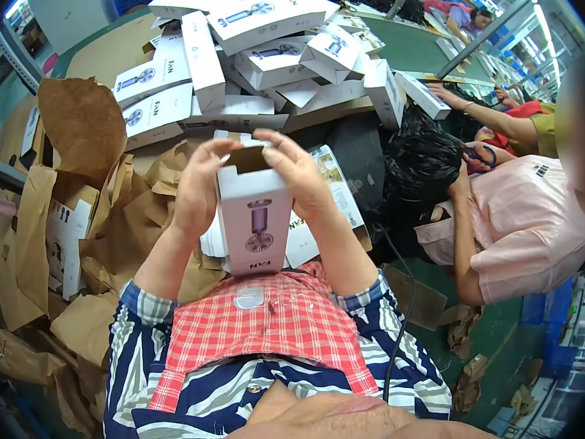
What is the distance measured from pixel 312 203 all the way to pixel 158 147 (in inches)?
16.96

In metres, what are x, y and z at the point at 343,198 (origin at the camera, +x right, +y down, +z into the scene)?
(0.109, -0.045, 0.473)

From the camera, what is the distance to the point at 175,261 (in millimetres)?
251

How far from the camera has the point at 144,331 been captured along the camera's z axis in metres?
0.231

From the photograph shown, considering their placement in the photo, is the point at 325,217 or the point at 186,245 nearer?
the point at 186,245

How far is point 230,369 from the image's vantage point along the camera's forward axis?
190 millimetres

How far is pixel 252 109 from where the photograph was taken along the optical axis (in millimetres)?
420

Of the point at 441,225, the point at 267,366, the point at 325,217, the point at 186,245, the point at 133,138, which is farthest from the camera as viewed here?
the point at 441,225

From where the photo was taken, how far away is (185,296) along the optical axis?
0.428 m

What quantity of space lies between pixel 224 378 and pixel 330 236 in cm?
22.4

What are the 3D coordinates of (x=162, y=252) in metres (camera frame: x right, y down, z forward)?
(-0.165, 0.043, 0.253)

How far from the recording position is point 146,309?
0.807 feet

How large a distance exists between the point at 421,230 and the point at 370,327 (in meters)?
0.406

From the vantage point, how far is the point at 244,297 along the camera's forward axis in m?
0.310

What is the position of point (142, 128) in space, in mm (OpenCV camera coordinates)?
(-325, -198, 384)

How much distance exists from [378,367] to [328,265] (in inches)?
7.11

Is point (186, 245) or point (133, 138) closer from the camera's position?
point (186, 245)

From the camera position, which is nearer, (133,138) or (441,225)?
(133,138)

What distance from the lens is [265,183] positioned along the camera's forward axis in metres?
0.270

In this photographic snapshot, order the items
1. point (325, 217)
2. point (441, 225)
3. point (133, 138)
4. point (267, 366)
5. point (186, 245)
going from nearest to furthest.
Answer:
point (267, 366) < point (186, 245) < point (325, 217) < point (133, 138) < point (441, 225)

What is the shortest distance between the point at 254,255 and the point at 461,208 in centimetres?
45.9

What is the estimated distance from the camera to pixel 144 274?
25.6cm

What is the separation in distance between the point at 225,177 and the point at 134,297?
0.208 meters
